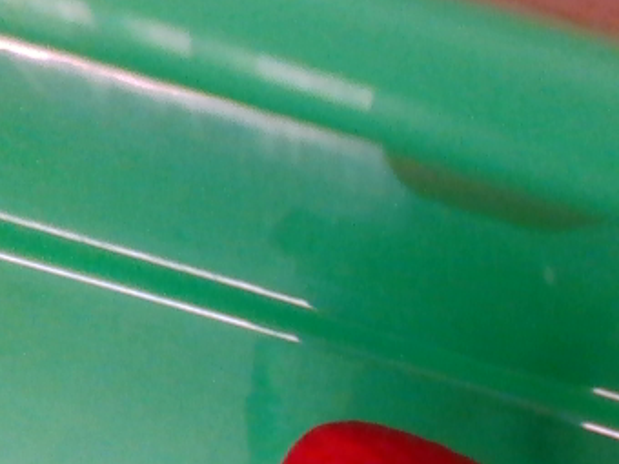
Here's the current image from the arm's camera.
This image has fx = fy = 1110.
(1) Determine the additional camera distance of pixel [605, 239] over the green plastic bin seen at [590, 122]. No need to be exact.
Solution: roughly 12 centimeters
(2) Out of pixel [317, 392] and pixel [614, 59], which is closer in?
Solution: pixel [614, 59]
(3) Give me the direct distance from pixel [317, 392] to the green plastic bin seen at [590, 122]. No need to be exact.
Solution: roughly 13 centimeters
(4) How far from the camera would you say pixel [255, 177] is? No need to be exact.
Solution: roughly 20 centimeters
